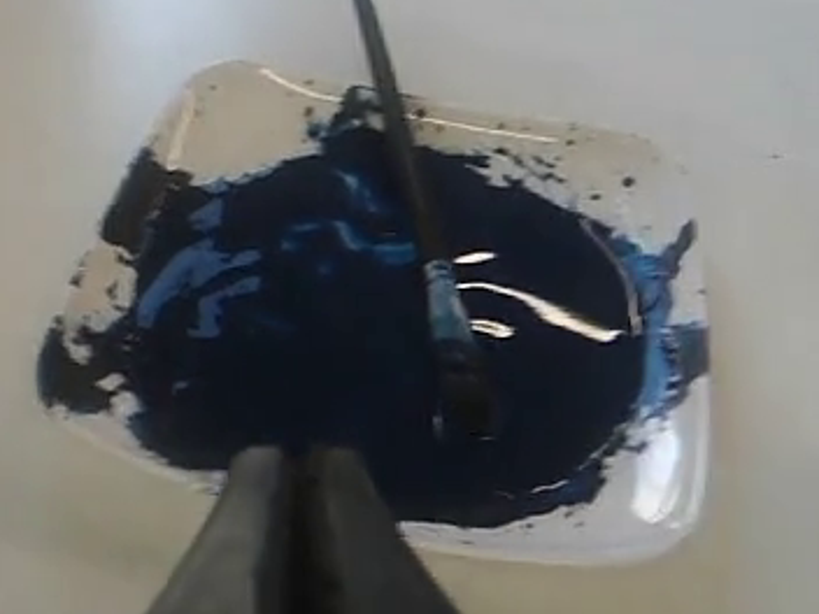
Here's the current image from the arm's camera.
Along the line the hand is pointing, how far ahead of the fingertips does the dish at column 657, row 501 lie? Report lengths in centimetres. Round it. 23
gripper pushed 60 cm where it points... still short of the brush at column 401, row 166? no
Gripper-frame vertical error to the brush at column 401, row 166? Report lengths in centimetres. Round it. down by 8
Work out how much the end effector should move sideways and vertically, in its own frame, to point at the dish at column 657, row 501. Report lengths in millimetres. right by 125; down by 150
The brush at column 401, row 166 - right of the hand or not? yes
